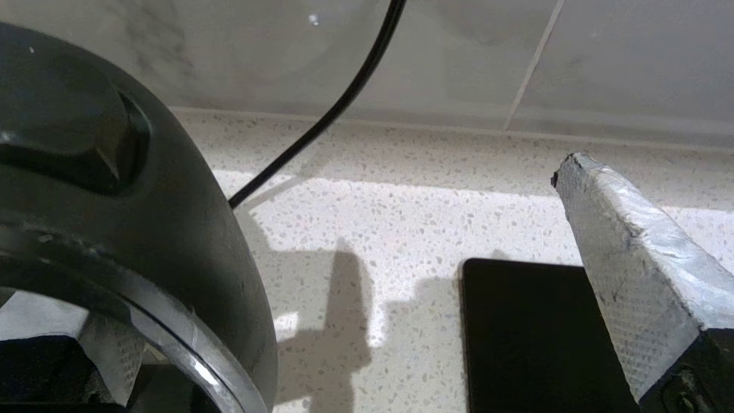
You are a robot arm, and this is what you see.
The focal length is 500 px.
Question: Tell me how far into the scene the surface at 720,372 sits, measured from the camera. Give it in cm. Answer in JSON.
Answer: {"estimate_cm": 7.2}

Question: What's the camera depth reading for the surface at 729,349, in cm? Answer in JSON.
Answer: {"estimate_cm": 7.2}

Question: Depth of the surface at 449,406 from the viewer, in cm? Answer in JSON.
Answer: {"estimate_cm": 26.3}

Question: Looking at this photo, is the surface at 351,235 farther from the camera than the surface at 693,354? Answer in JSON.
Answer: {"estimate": true}

